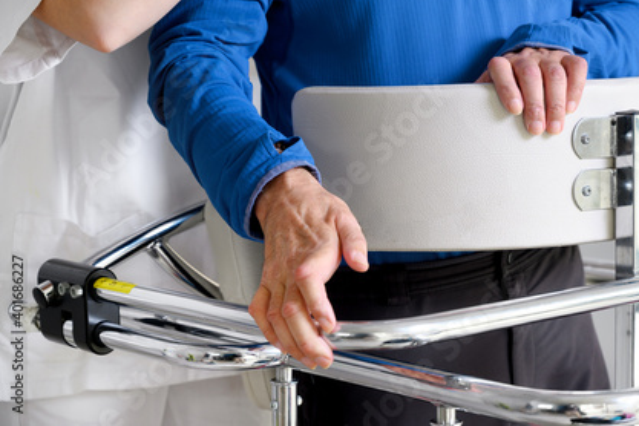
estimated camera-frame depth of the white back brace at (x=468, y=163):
4.2ft
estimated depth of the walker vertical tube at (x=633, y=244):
4.4ft
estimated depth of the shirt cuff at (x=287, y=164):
4.1ft
